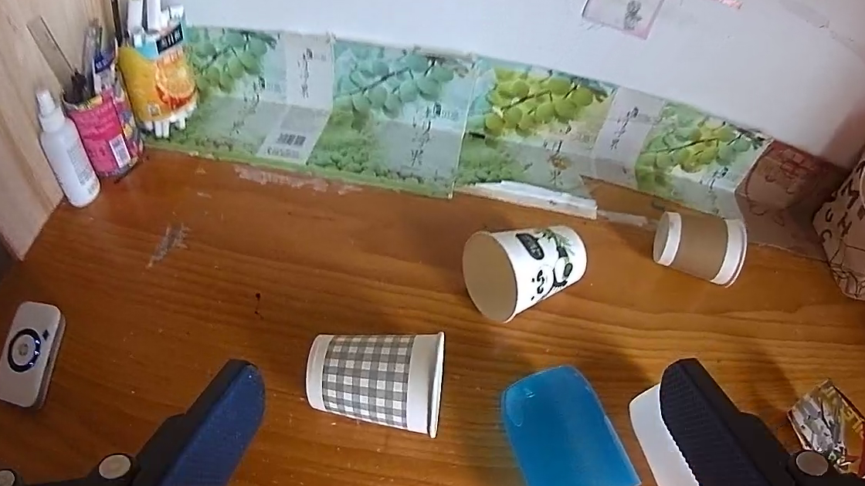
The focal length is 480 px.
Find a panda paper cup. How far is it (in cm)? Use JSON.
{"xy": [527, 271], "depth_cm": 35.1}
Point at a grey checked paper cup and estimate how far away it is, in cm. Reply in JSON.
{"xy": [376, 381], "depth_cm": 28.1}
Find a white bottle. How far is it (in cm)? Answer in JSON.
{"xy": [67, 152], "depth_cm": 34.9}
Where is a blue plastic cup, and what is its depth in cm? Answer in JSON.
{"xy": [565, 441], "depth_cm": 27.5}
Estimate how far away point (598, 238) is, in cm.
47.3
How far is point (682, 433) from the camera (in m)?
0.093
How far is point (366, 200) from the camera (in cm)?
45.8
